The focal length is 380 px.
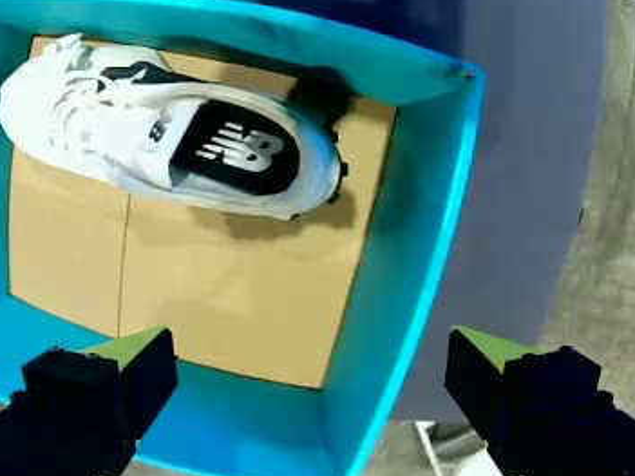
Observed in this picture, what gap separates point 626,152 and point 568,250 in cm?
133.7

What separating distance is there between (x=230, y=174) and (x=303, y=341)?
6.88 inches

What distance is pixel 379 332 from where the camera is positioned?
0.834 ft

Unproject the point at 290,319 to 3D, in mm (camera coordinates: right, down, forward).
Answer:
(-25, 75, 347)

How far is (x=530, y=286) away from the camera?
0.367m

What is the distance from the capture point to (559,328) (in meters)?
1.352

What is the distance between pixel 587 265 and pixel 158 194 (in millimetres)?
1615

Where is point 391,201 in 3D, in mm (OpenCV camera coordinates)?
(56, -27, 284)

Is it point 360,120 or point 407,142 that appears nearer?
point 407,142

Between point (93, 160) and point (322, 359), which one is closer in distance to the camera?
point (93, 160)

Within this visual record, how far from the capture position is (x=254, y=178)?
0.873 feet

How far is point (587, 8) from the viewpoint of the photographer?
11.48 inches

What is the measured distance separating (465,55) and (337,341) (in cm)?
28.9

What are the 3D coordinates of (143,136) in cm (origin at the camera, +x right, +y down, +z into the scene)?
(-9.9, -5.5, 19.6)

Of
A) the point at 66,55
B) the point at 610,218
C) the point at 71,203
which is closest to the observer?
the point at 66,55

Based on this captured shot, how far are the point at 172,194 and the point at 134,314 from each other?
0.185 metres

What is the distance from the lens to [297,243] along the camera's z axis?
12.97 inches

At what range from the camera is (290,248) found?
0.330 m

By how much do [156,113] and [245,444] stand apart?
248 mm

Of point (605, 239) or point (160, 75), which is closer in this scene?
point (160, 75)

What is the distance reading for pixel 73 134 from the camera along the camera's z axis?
0.203m

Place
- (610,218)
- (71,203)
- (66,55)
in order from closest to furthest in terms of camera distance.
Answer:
(66,55) < (71,203) < (610,218)

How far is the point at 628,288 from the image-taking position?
1.355 metres
